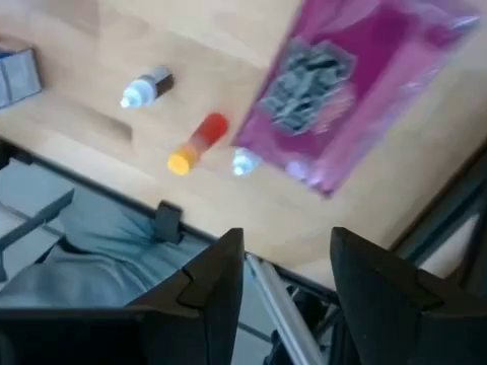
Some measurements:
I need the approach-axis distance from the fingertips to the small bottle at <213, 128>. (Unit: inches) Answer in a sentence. To be level with the small bottle at <213, 128>, the gripper must still advance 6.0 inches.
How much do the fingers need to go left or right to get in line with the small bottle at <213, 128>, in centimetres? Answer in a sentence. In the left-right direction, the small bottle at <213, 128> is displaced from the claw by 4.2 centimetres to the left.
